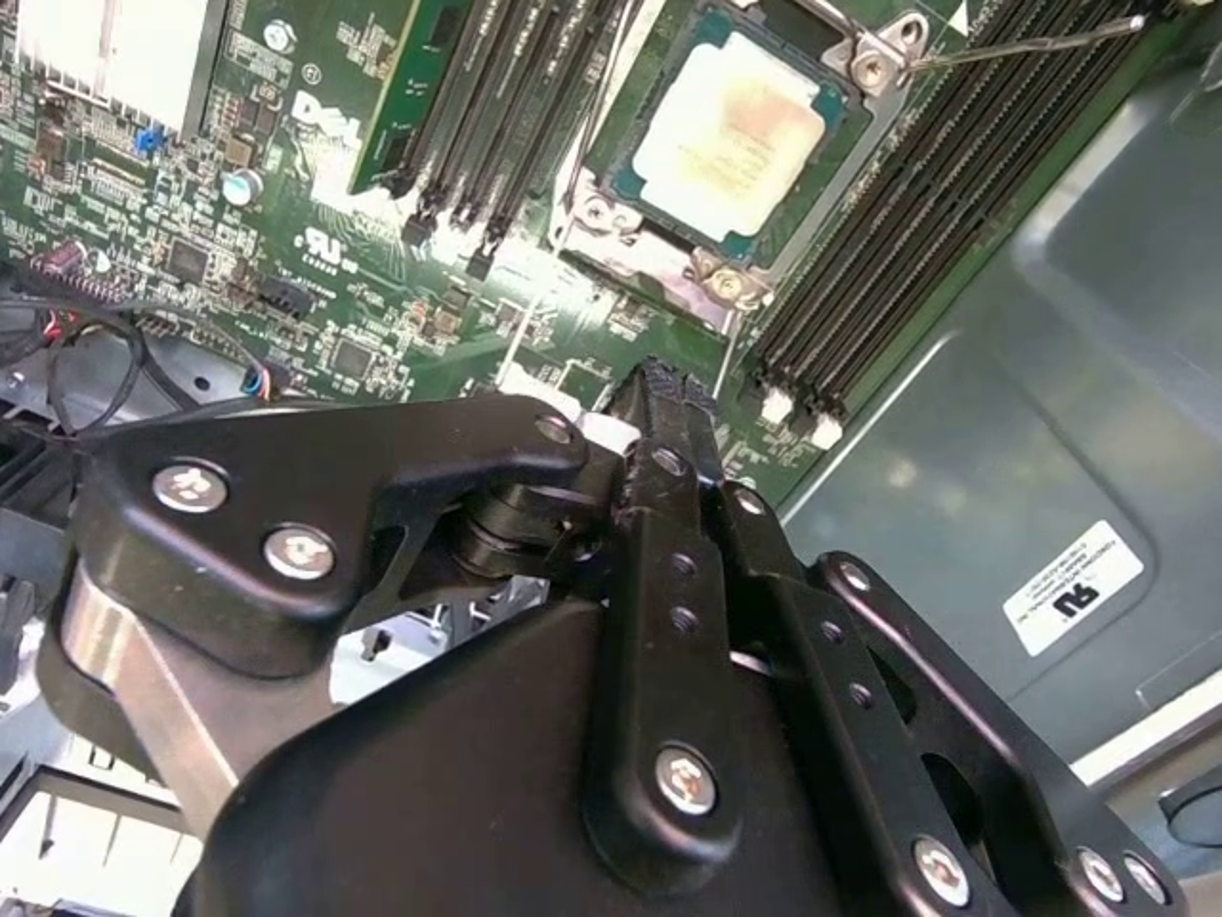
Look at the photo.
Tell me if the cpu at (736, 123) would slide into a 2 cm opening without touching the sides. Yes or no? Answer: no
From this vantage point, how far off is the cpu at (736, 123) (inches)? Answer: approx. 8.1 in
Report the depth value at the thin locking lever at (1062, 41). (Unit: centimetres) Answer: approx. 19.5 cm
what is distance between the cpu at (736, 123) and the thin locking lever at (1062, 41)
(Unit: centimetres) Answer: approx. 8.6 cm
